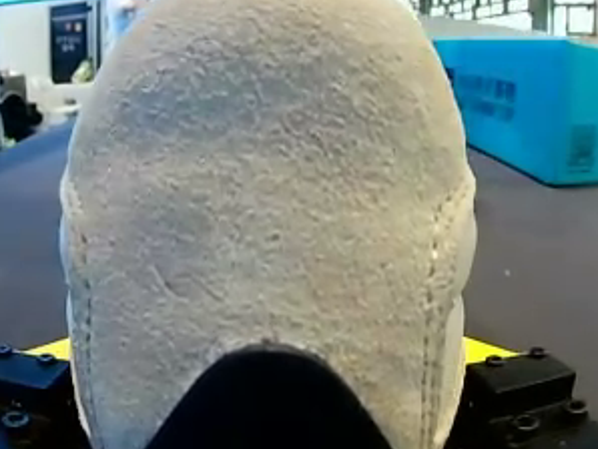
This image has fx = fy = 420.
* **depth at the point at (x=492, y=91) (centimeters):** 44.2
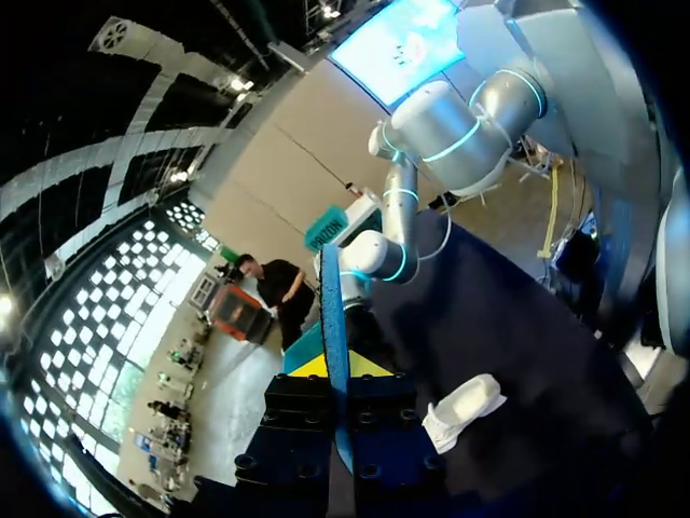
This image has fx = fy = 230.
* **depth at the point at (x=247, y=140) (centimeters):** 538.5
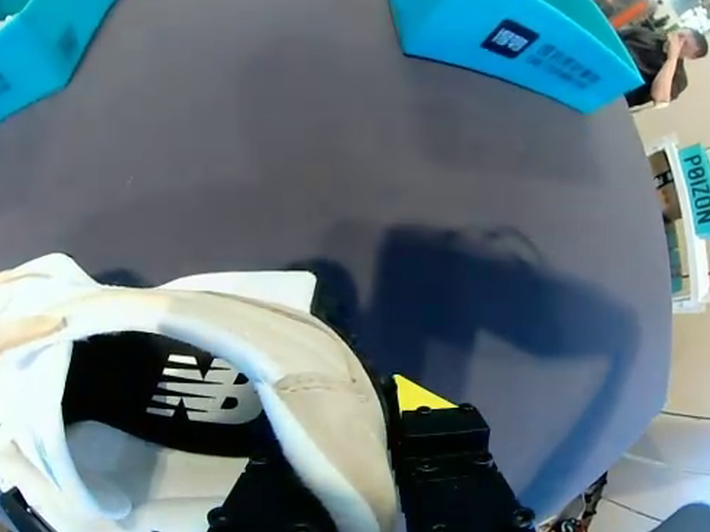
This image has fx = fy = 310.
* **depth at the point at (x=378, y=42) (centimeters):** 27.6
